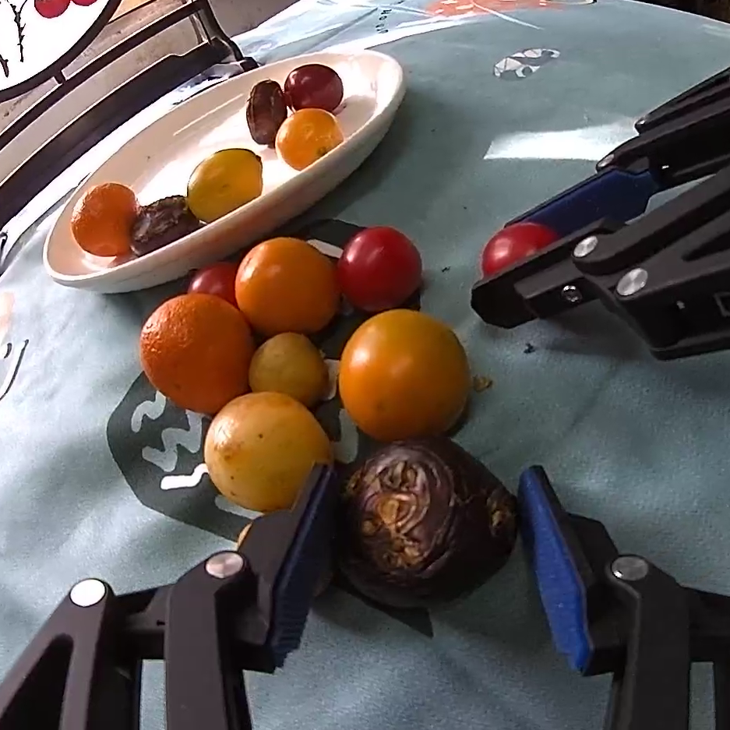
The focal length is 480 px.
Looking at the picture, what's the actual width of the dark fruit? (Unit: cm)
4.3 centimetres
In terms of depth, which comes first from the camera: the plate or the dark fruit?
the dark fruit
